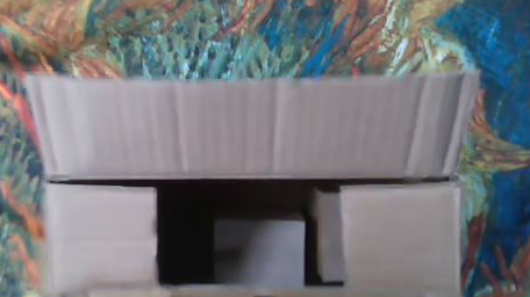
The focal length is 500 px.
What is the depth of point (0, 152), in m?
0.395
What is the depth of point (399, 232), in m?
0.250
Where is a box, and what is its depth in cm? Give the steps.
Pixel: (331, 151)
Edge pixels: (47, 227), (458, 223)
Span in pixels = sqrt((458 - 47)^2 + (227 - 223)^2) = 411 px
Real span ≈ 20.5 cm
Distance from the camera = focal length * real span / span in pixels = 500 * 20.5 / 411 = 24.9 cm
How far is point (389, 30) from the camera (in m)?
0.376
